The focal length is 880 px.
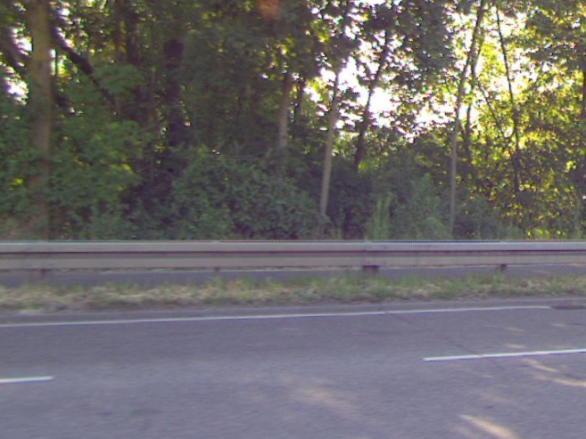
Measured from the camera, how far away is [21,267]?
13.6 meters

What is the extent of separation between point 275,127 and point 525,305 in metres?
7.80

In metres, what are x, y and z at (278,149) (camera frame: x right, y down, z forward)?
(-0.20, -1.15, 15.40)

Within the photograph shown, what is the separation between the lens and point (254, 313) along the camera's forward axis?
34.9ft

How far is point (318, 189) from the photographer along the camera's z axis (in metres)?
15.9

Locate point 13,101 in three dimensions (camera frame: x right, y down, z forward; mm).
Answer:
(-3992, -1713, 14393)

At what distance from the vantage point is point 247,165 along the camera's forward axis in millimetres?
15361

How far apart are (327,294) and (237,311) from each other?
115 centimetres

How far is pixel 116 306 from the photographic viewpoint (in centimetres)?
1088

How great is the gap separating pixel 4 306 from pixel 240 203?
4962mm

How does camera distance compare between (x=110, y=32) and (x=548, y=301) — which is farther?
(x=110, y=32)

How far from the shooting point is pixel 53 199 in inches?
600

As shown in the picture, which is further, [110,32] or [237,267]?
[110,32]

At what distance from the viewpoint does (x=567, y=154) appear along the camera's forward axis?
1816 centimetres

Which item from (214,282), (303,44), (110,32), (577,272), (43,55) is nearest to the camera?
(214,282)

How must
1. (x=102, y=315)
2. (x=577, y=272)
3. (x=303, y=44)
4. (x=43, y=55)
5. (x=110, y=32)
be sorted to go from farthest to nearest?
(x=110, y=32), (x=43, y=55), (x=303, y=44), (x=577, y=272), (x=102, y=315)

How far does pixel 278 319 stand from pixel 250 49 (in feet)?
18.0

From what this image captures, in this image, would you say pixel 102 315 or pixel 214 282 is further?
pixel 214 282

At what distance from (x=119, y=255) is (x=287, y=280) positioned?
2.07 metres

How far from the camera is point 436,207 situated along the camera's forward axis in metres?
15.7

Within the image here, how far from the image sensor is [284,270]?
1368 cm

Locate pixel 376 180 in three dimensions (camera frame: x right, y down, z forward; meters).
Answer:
(1.60, -0.71, 16.76)

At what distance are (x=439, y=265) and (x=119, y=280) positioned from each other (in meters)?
5.08
